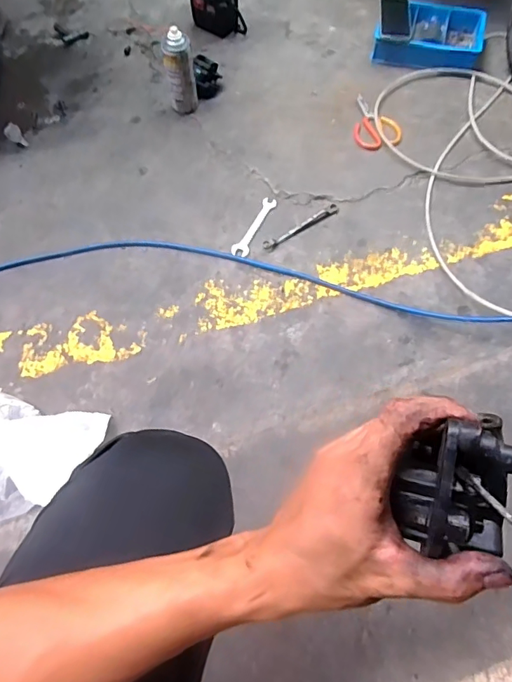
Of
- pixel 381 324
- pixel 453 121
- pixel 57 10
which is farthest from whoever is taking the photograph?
pixel 57 10

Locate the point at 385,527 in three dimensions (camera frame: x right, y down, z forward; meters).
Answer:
(0.071, 0.103, 0.259)

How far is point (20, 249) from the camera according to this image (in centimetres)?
99.1

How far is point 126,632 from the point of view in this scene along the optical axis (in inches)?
10.47

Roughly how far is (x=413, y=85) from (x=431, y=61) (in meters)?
0.059

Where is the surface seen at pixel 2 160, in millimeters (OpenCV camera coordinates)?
(-568, -403, 1051)

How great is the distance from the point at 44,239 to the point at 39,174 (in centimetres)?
16.1

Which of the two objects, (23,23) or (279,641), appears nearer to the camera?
(279,641)

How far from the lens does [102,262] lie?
3.125ft

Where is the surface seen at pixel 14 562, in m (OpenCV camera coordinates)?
(-0.190, 0.174, 0.369)

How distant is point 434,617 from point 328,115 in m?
0.992

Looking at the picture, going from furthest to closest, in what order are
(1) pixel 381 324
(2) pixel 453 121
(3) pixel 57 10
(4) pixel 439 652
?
1. (3) pixel 57 10
2. (2) pixel 453 121
3. (1) pixel 381 324
4. (4) pixel 439 652

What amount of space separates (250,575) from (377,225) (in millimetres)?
845

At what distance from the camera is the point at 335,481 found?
0.860ft

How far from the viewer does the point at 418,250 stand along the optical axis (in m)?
0.962

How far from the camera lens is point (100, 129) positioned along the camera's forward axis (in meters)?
1.082

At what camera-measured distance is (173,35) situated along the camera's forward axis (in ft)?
3.117

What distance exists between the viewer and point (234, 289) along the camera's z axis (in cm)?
94.2

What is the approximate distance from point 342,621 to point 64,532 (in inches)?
15.77

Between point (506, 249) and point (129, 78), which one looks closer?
point (506, 249)

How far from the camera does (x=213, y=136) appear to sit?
1073mm

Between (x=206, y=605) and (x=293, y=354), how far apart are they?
0.638 metres

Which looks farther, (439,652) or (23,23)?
(23,23)
